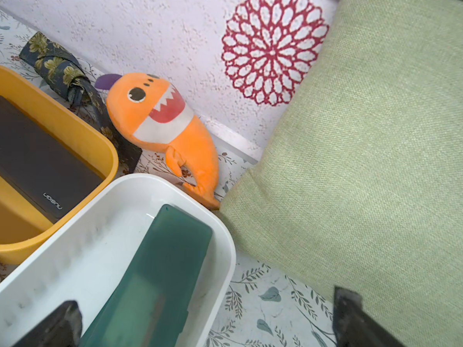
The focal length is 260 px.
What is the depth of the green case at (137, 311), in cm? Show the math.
Physical size ≈ 7.4 cm
Edges: (108, 300), (182, 328)
Size in pixels = √((182 - 108)² + (328 - 300)²) = 79 px
Depth = focal length · physical size / size in pixels = 260 · 7.4 / 79 = 24.4 cm
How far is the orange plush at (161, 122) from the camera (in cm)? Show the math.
Physical size ≈ 21.3 cm
Edges: (107, 74), (218, 174)
Size in pixels = √((218 - 107)² + (174 - 74)²) = 149 px
Depth = focal length · physical size / size in pixels = 260 · 21.3 / 149 = 37.2 cm
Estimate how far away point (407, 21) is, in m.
0.257
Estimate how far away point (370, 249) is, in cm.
28.7
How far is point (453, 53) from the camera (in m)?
0.245
